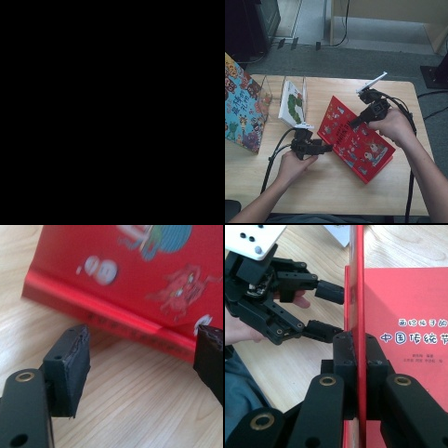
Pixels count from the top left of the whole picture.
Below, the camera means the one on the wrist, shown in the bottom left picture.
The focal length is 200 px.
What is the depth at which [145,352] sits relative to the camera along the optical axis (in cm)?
18.2

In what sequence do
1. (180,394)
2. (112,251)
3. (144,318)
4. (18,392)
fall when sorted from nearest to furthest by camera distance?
1. (18,392)
2. (112,251)
3. (144,318)
4. (180,394)

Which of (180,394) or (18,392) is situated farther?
(180,394)

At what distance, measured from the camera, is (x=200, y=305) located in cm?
11.3

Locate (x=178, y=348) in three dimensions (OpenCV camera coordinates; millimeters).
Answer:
(41, 7, 121)

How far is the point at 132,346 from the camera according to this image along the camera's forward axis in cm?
17.8

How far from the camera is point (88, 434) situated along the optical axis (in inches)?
5.27

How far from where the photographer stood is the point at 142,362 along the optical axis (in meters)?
0.176

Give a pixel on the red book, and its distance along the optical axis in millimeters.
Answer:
(185, 267), 99 millimeters

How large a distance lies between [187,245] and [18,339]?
0.389 ft

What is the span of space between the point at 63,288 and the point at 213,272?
81 millimetres

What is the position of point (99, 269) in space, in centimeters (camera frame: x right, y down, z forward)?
(-0.6, -3.5, 10.5)

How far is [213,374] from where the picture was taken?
8.4cm

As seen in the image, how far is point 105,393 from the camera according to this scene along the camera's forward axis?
0.150m

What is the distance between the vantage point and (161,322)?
0.125m

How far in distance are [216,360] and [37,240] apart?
0.568 feet

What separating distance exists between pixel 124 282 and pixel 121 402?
9.0cm

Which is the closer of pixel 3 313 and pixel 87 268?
pixel 87 268
